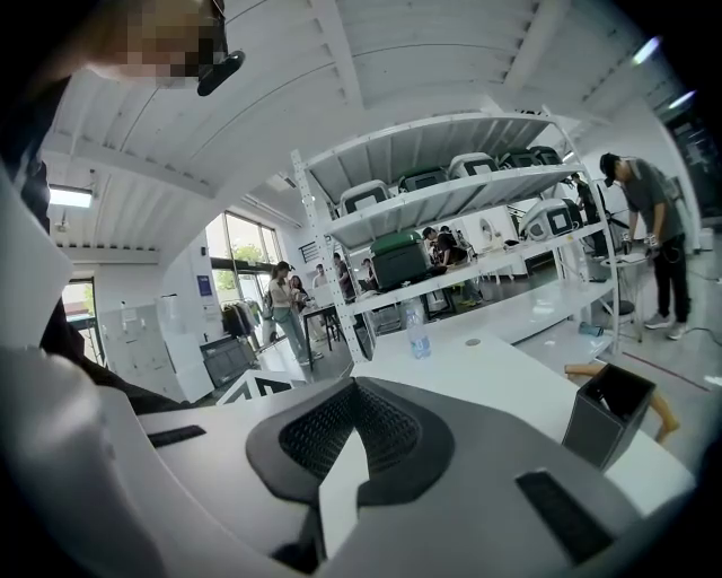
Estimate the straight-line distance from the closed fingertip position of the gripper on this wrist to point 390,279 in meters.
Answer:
0.751

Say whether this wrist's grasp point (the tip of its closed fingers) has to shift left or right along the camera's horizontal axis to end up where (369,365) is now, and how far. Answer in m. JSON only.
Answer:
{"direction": "right", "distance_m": 0.062}

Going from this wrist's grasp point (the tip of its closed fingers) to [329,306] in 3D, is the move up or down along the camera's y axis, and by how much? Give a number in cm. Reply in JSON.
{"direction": "down", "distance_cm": 9.8}

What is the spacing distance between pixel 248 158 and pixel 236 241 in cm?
335.8

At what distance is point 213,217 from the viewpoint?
1676 millimetres

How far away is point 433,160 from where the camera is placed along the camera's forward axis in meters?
1.044

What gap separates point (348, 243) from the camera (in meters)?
1.206

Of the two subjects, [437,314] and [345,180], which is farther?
[437,314]

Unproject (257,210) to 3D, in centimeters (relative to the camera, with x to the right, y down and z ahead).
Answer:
(-304.2, -256.4, 450.1)

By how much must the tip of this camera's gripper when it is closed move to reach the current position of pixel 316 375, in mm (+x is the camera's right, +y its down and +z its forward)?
(-451, 860, 1686)

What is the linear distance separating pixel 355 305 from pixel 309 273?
18.591 feet

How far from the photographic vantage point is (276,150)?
1349mm

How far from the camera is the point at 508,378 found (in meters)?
0.312

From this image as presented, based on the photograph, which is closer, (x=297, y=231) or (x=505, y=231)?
(x=505, y=231)

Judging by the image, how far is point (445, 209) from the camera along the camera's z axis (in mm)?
1045

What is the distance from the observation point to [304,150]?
4.530 ft

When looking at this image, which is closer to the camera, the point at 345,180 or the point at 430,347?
the point at 430,347

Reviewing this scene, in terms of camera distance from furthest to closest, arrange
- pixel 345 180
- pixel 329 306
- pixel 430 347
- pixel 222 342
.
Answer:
pixel 222 342 > pixel 329 306 > pixel 345 180 > pixel 430 347

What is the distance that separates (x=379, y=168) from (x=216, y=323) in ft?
12.324

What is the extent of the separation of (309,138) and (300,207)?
4.992 metres

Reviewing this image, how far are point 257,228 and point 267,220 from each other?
42.7 cm

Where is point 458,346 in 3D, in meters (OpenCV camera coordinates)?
(0.391, 0.200, 0.589)

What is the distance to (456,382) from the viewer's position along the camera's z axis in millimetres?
401

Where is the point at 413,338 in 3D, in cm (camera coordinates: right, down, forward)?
(21.0, 16.4, 61.1)

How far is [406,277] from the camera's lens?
31.53 inches

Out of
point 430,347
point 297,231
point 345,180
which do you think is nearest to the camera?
point 430,347

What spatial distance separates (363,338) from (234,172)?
9.595 ft
